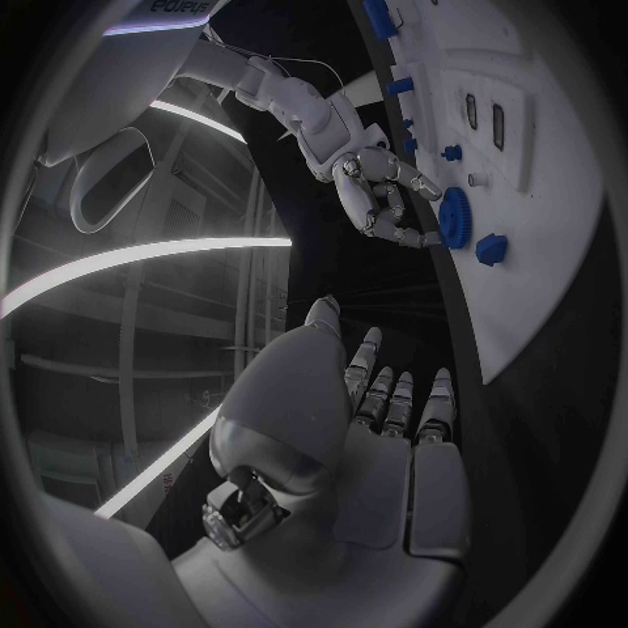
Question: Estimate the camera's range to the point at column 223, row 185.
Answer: 8.0ft.

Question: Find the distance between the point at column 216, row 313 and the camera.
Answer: 7.5ft.

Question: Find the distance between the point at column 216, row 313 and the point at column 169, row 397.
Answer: 3.9ft.

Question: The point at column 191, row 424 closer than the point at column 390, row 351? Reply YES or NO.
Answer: NO.

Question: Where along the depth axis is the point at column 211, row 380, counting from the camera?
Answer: 7.1ft.

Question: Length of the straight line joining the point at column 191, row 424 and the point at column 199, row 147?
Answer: 11.4ft.

